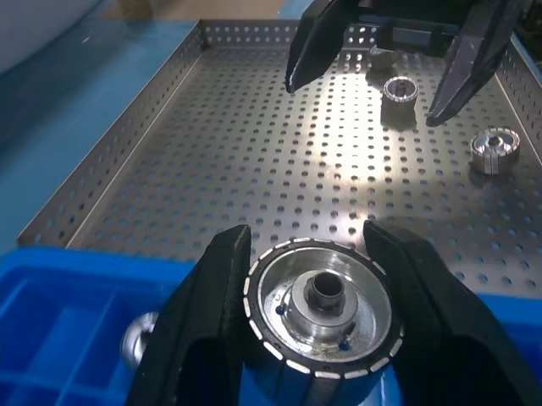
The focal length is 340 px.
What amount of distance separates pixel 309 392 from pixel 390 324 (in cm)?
2.4

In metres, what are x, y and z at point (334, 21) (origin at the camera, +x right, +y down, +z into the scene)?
(0.031, -0.092, 0.164)

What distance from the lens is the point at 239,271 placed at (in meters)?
0.083

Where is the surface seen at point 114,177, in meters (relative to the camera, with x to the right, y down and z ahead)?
(-0.158, -0.028, 0.334)

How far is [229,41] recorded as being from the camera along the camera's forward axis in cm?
49.2

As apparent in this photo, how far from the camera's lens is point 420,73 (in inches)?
16.30

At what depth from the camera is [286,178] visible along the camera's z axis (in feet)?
1.021

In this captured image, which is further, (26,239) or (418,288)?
(26,239)

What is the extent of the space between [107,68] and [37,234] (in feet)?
1.102

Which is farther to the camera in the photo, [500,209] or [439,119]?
[500,209]

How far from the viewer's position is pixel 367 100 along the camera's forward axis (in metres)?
0.385

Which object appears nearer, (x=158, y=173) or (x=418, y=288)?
(x=418, y=288)

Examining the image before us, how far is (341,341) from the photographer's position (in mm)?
74

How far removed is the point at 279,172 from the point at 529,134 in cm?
24.0

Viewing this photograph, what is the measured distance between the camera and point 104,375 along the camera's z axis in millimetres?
185

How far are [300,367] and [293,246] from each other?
32mm

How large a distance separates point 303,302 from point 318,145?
0.277 metres

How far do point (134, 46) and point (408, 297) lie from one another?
0.604m

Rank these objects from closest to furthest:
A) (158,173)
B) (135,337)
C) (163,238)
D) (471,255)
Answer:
(135,337)
(471,255)
(163,238)
(158,173)

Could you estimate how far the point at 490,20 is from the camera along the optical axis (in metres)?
0.126

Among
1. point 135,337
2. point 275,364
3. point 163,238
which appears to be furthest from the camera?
point 163,238

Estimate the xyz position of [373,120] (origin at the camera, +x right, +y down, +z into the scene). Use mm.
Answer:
(110, -92, 359)

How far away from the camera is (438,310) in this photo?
6.5 centimetres
